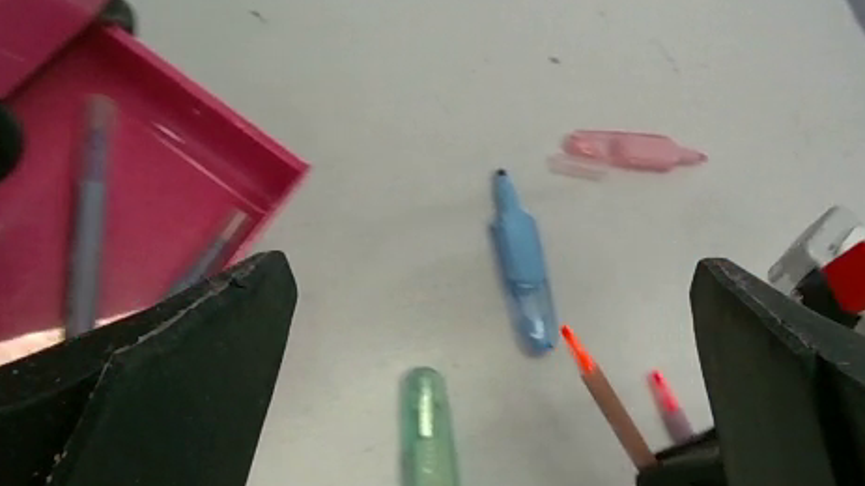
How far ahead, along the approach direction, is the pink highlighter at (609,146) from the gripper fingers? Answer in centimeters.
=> The pink highlighter at (609,146) is 26.9 centimeters ahead.
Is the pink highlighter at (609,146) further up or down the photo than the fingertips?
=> In the photo, the pink highlighter at (609,146) appears further up.
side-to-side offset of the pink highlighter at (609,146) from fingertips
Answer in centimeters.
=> Looks like 7.0 centimeters to the right.
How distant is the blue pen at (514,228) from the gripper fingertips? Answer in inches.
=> I estimate 11.7 inches.
